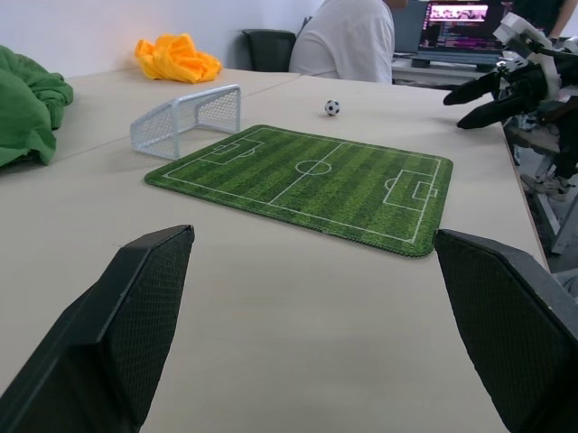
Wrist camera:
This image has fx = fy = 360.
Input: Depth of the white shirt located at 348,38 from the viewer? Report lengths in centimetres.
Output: 117.6
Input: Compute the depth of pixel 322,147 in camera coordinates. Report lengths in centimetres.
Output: 38.6
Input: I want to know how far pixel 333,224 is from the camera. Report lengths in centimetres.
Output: 24.4
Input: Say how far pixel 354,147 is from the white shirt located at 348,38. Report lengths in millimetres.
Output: 953
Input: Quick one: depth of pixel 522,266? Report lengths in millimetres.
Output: 71
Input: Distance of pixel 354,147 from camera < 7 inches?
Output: No.
